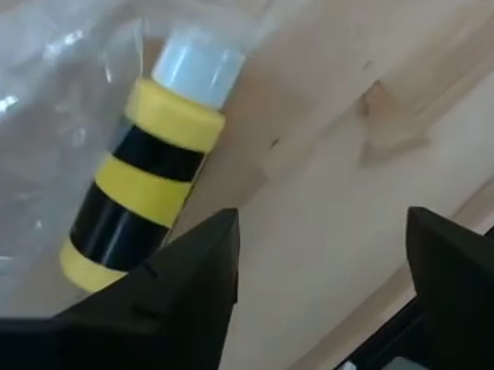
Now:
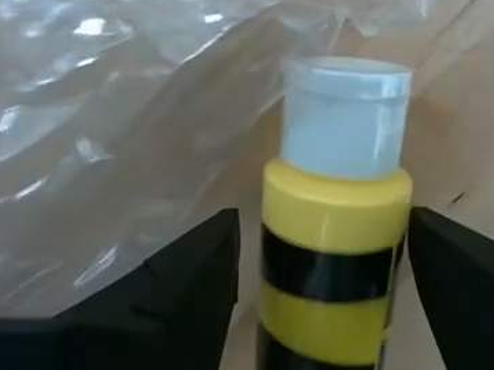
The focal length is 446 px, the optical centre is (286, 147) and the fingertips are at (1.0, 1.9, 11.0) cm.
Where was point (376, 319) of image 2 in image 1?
[177, 199]
